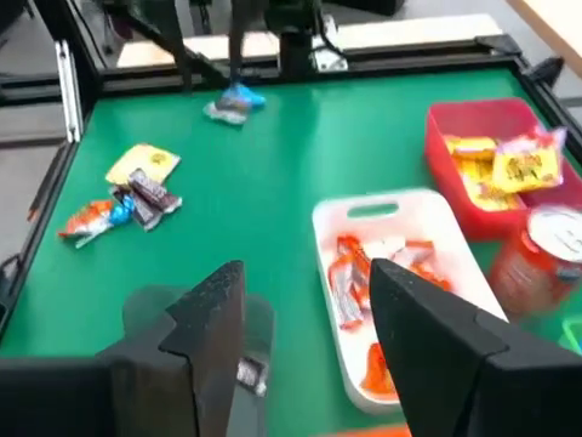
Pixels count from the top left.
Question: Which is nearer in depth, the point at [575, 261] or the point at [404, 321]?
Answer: the point at [404, 321]

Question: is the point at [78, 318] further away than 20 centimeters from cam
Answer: yes

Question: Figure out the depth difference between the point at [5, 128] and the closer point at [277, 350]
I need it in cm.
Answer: 159.8 centimeters

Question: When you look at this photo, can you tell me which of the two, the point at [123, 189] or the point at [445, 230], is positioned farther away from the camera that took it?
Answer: the point at [123, 189]

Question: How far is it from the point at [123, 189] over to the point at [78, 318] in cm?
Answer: 17.3 centimeters

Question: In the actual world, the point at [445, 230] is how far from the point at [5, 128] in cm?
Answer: 236.6 centimeters

